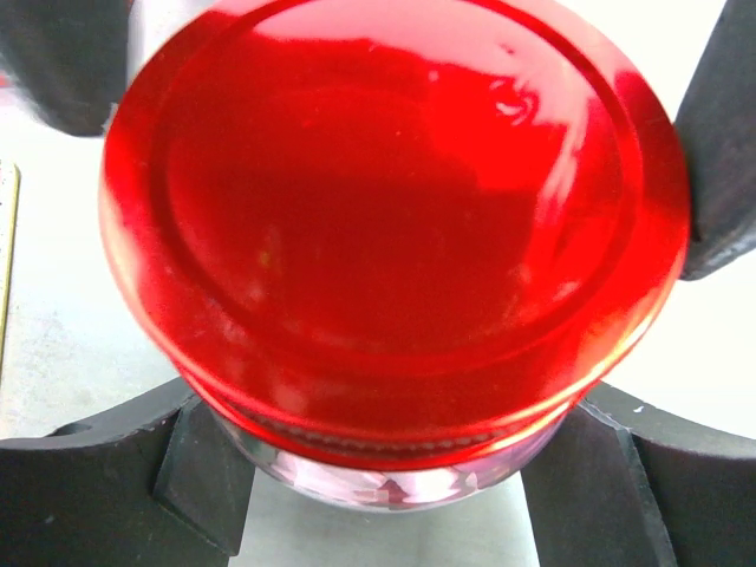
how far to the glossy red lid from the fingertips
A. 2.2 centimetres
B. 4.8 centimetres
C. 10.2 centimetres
C.

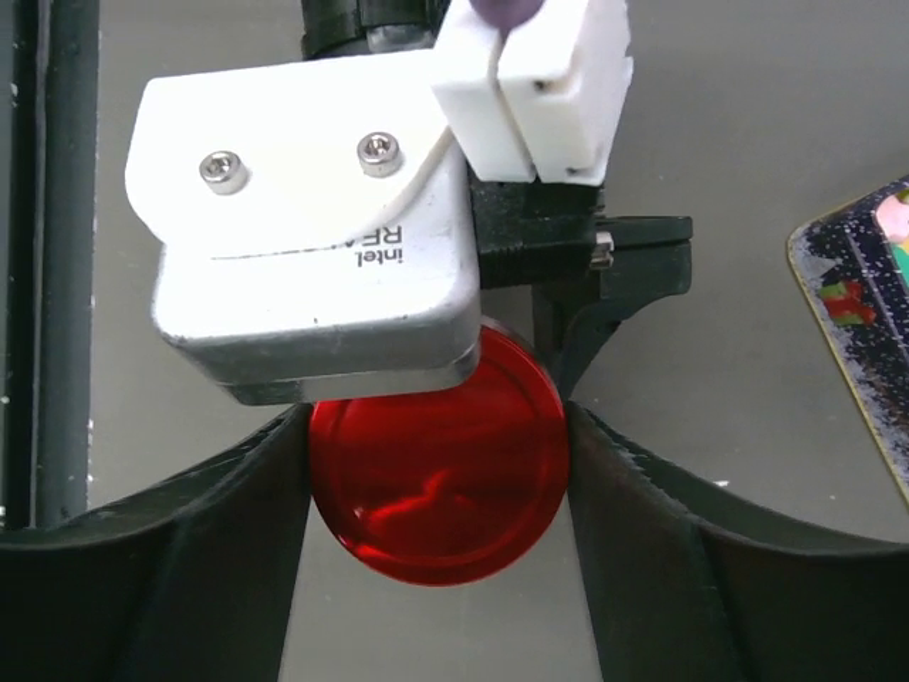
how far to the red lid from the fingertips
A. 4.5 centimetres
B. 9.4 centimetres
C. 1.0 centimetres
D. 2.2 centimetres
D.

